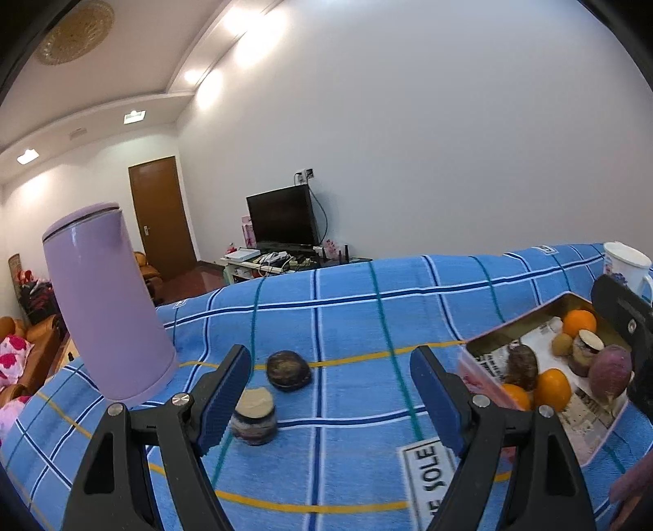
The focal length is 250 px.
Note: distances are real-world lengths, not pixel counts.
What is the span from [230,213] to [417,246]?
2225mm

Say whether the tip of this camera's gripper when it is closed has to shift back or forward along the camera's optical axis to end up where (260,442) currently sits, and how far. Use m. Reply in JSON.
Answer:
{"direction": "forward", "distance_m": 0.035}

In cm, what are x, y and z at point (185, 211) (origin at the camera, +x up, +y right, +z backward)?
(122.6, -252.4, -377.8)

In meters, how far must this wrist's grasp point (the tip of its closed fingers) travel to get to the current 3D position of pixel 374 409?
0.10

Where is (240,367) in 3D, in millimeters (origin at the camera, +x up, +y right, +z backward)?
(-36, -38, -98)

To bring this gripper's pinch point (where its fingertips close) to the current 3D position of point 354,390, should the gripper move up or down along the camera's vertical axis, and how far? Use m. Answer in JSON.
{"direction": "down", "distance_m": 0.065}

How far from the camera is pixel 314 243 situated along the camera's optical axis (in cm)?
174.9

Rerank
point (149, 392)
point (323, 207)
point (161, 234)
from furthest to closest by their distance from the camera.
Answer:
point (161, 234), point (323, 207), point (149, 392)

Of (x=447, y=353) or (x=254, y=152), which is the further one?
(x=254, y=152)

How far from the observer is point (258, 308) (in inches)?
12.22

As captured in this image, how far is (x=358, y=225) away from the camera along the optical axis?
158.6 centimetres

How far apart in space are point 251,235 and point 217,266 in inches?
62.46

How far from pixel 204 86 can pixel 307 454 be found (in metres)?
3.81

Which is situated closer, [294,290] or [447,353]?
[447,353]

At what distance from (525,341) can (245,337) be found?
0.32m

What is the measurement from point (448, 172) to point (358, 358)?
3.859 ft

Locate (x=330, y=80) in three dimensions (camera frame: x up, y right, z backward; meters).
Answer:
(1.319, 0.010, -1.257)

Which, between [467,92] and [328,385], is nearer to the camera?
[328,385]

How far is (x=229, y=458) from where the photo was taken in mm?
152

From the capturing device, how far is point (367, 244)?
5.211ft

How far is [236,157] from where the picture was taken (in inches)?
89.17

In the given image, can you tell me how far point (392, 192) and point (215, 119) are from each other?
7.893ft

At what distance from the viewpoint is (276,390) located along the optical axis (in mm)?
226

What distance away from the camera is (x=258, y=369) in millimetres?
259

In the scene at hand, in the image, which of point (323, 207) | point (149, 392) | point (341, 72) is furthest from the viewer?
point (323, 207)

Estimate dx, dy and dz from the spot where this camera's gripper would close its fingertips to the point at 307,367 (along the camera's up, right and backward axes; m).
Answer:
(-0.049, -0.021, -0.104)

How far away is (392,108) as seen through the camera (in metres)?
1.11
